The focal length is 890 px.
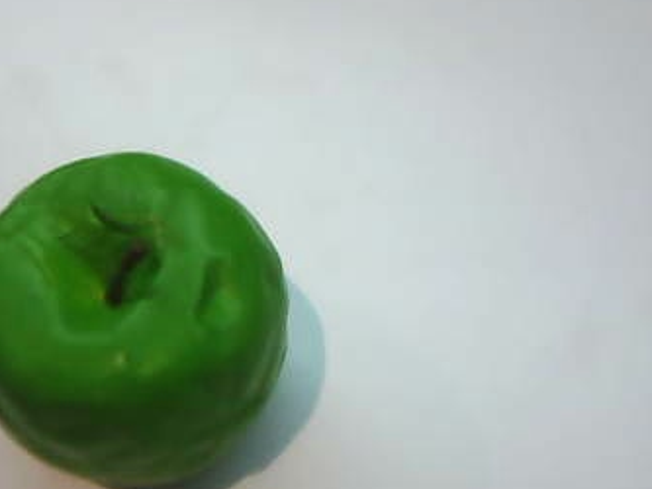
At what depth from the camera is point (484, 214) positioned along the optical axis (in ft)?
0.928

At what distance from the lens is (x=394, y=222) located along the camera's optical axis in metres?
0.280

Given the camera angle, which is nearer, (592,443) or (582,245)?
(592,443)

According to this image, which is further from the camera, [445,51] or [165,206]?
[445,51]

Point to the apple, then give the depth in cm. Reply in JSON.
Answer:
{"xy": [120, 321], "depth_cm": 19.2}

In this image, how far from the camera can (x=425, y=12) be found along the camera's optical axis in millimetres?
317

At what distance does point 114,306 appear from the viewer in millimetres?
197

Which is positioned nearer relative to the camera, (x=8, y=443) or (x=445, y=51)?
(x=8, y=443)

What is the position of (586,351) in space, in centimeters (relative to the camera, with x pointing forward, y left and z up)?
(26.4, -7.5, -3.1)

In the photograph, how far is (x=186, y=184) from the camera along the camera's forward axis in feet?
0.682

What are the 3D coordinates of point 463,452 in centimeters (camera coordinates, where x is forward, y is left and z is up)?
(24.8, -3.8, -5.8)

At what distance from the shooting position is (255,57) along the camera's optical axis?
1.007 feet

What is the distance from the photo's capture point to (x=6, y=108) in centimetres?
29.4

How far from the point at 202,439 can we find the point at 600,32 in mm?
202

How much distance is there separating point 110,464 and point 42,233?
56mm

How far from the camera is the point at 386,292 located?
26.9 centimetres

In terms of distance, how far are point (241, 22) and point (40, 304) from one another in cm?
15.4
